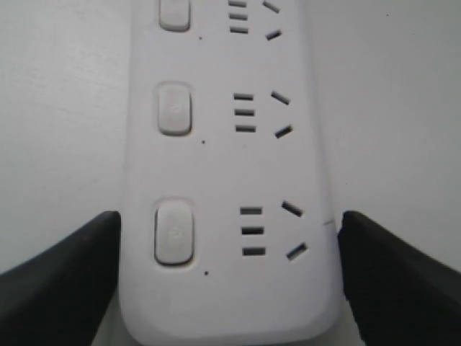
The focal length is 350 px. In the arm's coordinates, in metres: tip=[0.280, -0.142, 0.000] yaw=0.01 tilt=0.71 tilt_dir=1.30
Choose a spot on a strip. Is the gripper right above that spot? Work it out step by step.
Strip: pixel (223, 166)
Going straight down, the gripper lands at: (234, 251)
Offset right in the picture ≈ -0.007 m
Offset up in the picture ≈ 0.026 m
Picture right, in the arm's axes = (cos(yaw), sin(yaw)) = (cos(0.01), sin(0.01)) = (1.000, 0.010)
Picture up, in the arm's axes = (-sin(yaw), cos(yaw)) = (-0.010, 1.000)
Move = offset right × picture right + offset up × picture up = -0.007 × (1.000, 0.010) + 0.026 × (-0.010, 1.000) = (-0.007, 0.026) m
New position = tip + move = (0.280, -0.142) + (-0.007, 0.026) = (0.273, -0.116) m
Length of the move = √((-0.007)² + 0.026²) = 0.027 m
Lined up (within 0.02 m)? 0.027 ≥ 0.02, so no
